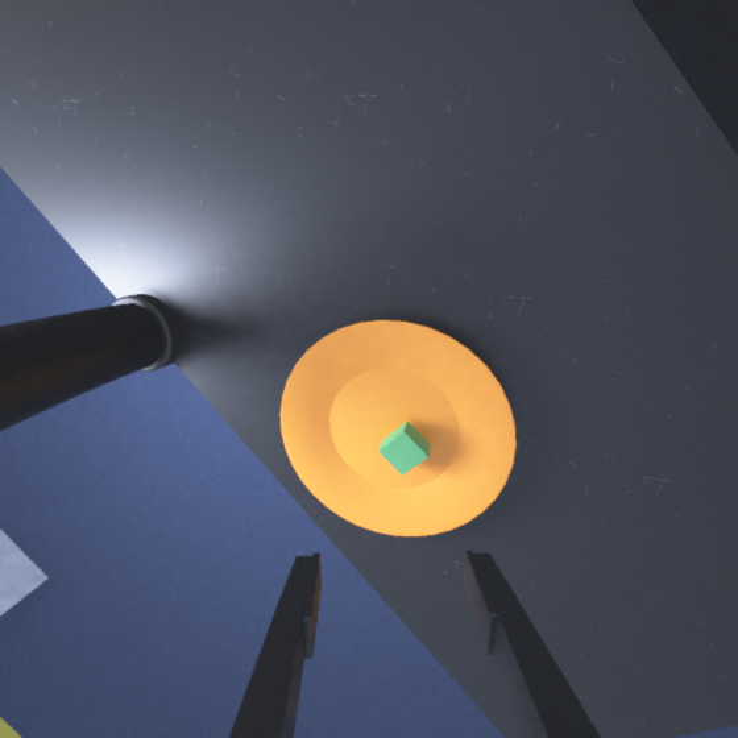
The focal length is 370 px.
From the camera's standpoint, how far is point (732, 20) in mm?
389

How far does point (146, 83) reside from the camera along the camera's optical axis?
14.04 inches

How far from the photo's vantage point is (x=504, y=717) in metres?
0.491

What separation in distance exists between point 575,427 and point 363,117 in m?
0.341

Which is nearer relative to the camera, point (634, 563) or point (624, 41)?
point (624, 41)

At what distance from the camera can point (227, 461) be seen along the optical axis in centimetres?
148.4

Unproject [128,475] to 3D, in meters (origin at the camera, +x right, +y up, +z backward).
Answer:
(-1.074, -0.474, -1.654)

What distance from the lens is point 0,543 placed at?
2.009m

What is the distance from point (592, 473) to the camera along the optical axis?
14.29 inches

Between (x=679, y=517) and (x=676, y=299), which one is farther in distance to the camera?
(x=679, y=517)

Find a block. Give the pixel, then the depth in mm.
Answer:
[405, 448], 374 mm

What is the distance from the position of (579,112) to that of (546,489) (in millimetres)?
334

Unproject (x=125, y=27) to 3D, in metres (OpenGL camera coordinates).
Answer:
(-0.227, 0.319, -0.346)

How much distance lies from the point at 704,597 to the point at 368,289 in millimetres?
457

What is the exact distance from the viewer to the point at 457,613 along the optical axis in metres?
0.457

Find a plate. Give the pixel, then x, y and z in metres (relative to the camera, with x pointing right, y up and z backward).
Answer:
(384, 396), at (0.016, -0.028, -0.389)

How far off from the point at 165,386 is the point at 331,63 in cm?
140.6

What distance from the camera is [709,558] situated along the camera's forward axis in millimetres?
359

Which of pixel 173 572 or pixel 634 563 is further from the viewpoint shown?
pixel 173 572
